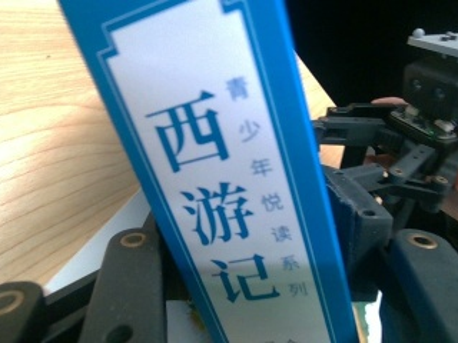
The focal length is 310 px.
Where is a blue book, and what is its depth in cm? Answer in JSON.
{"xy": [189, 60], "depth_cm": 5.3}
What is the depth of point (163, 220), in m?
0.07
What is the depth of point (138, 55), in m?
0.05
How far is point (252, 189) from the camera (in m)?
0.06
